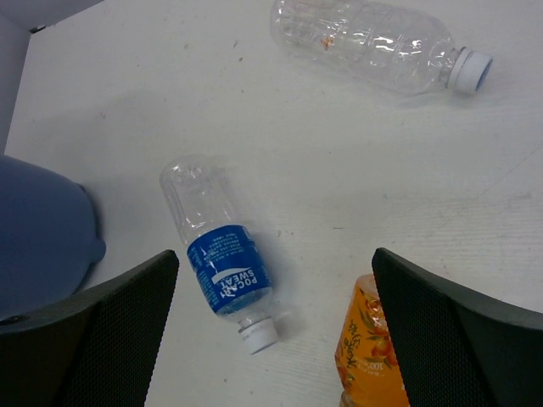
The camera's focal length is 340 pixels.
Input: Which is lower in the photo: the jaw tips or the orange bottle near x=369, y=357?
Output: The orange bottle near x=369, y=357
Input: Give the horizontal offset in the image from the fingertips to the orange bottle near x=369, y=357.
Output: Right by 6.2 centimeters
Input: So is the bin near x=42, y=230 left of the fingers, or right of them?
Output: Left
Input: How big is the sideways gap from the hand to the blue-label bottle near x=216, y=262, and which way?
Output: Left by 5.4 centimeters
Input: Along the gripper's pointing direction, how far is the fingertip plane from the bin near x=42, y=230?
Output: 14.7 centimeters
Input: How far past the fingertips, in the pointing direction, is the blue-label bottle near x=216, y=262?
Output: 7.3 centimeters
